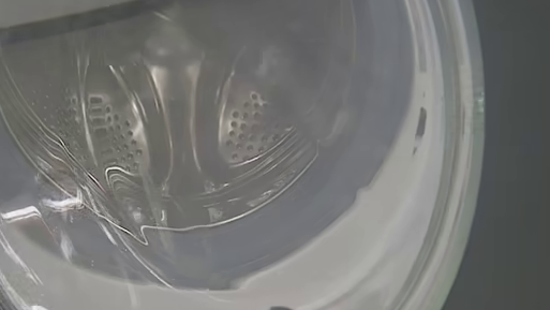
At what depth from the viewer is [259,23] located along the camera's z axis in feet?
1.266

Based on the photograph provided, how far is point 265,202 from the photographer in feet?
1.375

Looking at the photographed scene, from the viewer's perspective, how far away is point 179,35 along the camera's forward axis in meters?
0.378

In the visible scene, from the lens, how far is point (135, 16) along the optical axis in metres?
0.360

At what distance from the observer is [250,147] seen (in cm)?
41.4

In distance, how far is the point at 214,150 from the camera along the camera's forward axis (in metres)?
0.412

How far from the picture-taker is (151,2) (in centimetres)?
35.9
